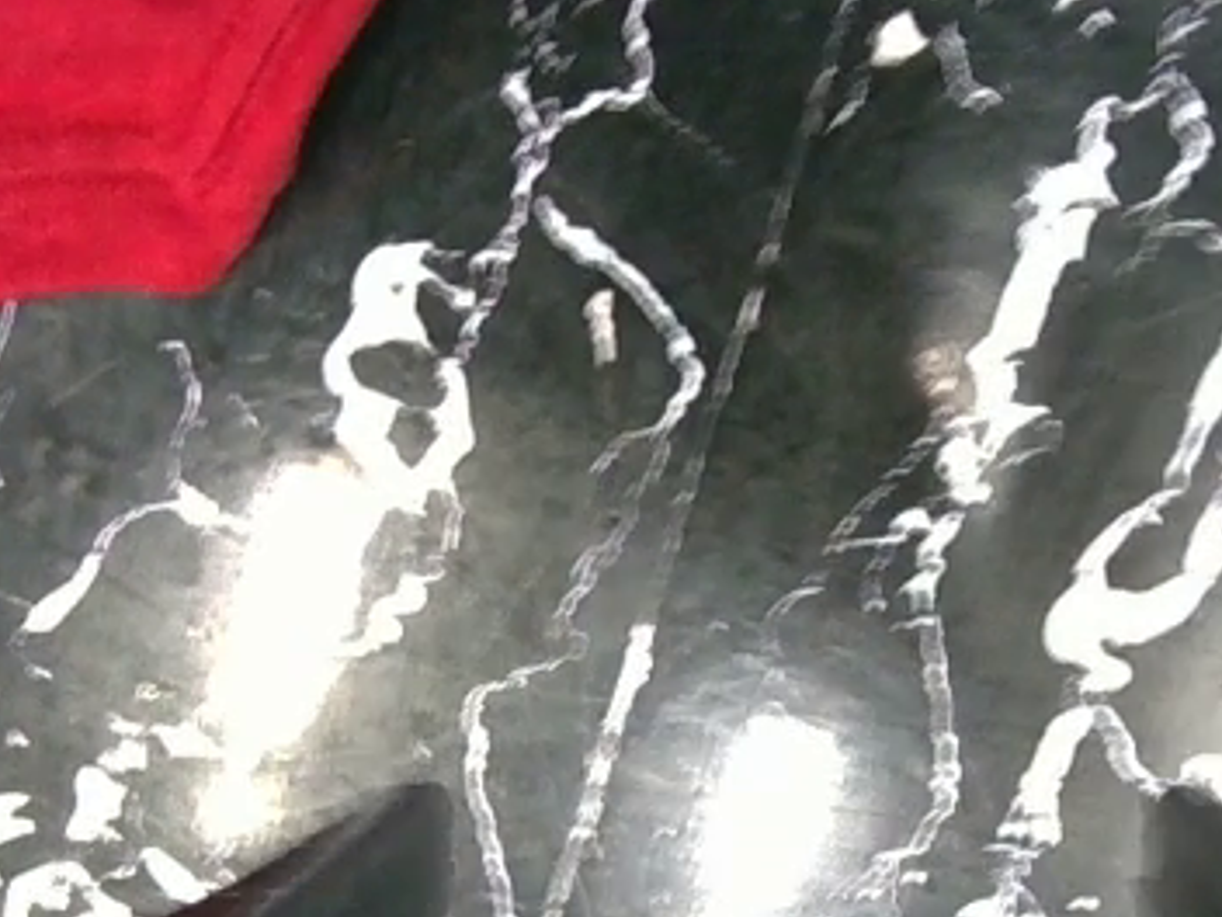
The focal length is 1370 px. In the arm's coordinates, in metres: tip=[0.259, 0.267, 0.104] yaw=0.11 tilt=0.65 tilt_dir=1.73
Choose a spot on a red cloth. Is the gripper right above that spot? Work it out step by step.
Red cloth: pixel (12, 50)
Going straight down, the gripper lands at: (811, 639)
Offset right in the image ≈ -0.116 m
Offset up in the image ≈ 0.093 m
Image right, in the arm's axes = (cos(yaw), sin(yaw)) = (cos(0.11), sin(0.11)) = (0.994, 0.110)
Image up, in the arm's axes = (-sin(yaw), cos(yaw)) = (-0.110, 0.994)
Move = offset right · image right + offset up · image up = -0.116 · (0.994, 0.110) + 0.093 · (-0.110, 0.994) = (-0.126, 0.080) m
Goal = tip + move = (0.259, 0.267) + (-0.126, 0.080) = (0.133, 0.347) m
Distance to move = √((-0.126)² + 0.080²) = 0.149 m
Lined up (within 0.02 m)? 0.149 ≥ 0.02, so no
